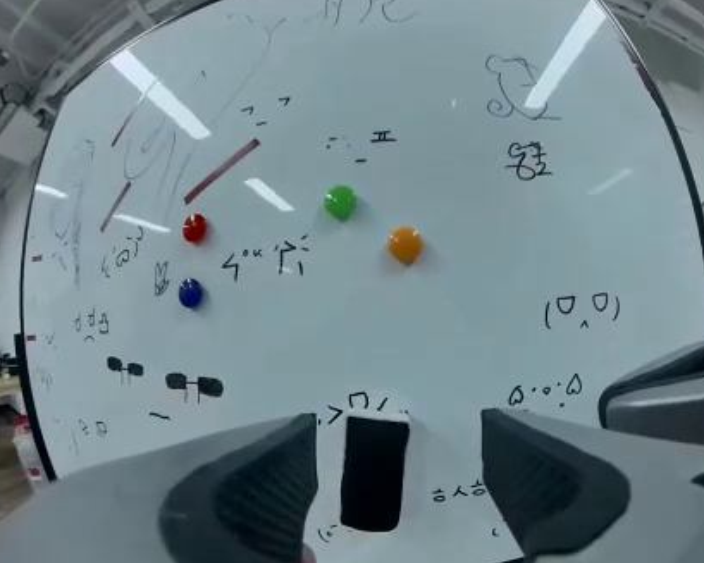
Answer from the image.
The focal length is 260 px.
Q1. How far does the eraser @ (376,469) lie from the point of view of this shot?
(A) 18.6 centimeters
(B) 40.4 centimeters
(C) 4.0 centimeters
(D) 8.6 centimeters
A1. (A)

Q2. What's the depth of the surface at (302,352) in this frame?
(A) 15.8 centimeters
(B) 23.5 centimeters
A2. (B)

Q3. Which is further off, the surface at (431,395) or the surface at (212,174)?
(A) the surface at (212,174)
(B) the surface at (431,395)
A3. (A)

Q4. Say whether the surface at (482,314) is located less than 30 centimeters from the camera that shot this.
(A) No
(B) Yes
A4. (B)

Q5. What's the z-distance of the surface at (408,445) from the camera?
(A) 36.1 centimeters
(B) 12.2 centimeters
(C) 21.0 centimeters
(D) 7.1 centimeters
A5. (C)

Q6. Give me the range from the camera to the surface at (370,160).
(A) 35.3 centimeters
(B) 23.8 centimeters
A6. (B)

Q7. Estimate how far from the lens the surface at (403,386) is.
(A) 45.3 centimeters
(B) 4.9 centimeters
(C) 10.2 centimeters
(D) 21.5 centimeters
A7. (D)

